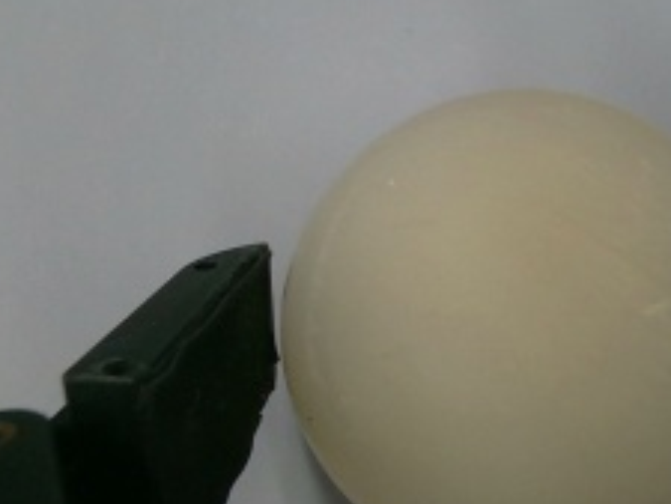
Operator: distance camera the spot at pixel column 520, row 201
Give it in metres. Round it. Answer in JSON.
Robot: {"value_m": 0.09}
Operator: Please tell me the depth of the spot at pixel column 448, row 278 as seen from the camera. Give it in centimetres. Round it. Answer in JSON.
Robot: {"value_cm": 9}
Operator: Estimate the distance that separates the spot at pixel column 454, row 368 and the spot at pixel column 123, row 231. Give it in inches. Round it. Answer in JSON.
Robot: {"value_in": 3}
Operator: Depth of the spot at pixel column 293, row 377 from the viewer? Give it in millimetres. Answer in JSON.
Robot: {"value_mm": 83}
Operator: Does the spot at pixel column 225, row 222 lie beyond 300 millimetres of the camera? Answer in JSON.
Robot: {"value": false}
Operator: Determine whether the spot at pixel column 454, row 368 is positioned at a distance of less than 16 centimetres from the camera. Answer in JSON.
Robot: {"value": true}
